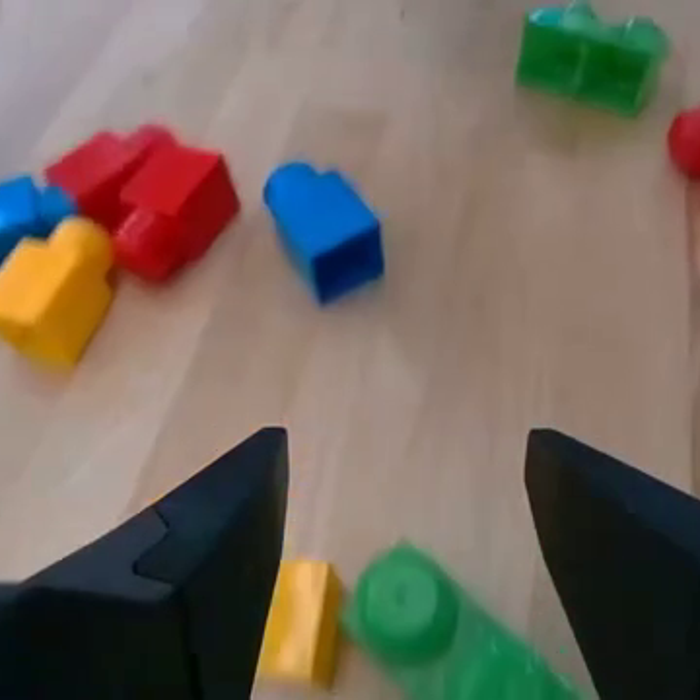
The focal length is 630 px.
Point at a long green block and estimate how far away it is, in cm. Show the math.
Location: (590, 59)
Endpoints: (523, 32), (659, 73)
Span in pixels = sqrt((659 - 523)^2 + (73 - 32)^2) = 142 px
Physical span: about 6.5 cm
Depth = focal length * physical span / span in pixels = 630 * 6.5 / 142 = 28.8 cm
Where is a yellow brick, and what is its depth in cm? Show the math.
Location: (41, 304)
Endpoints: (14, 347), (100, 230)
Span in pixels = sqrt((100 - 14)^2 + (347 - 230)^2) = 145 px
Physical span: about 5.9 cm
Depth = focal length * physical span / span in pixels = 630 * 5.9 / 145 = 25.6 cm
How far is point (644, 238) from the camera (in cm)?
26.0
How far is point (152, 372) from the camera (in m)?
0.25
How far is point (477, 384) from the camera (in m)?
0.23
